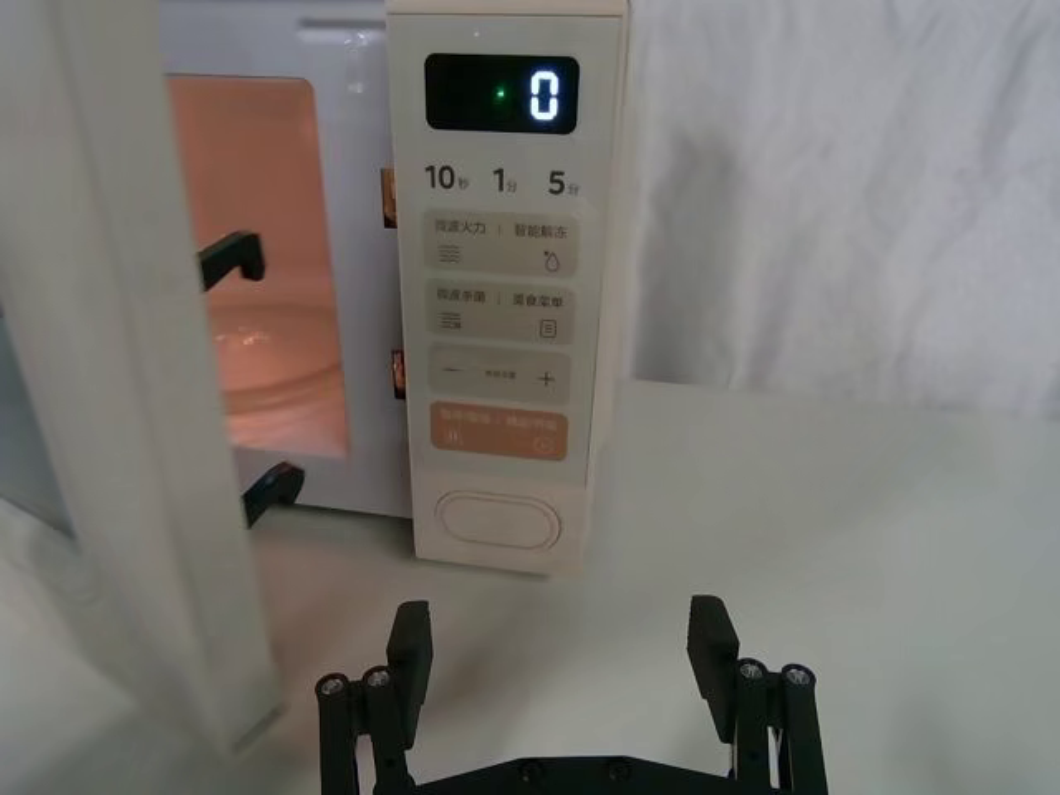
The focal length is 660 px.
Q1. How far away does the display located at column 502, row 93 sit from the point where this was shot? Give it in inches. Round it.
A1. 9 in

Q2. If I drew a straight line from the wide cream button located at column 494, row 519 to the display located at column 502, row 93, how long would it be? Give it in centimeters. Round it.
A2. 18 cm

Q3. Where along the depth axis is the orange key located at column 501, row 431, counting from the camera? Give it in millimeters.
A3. 276 mm

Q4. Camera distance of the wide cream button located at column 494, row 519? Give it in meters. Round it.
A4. 0.30 m

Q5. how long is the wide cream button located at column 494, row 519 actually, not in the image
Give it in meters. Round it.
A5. 0.06 m

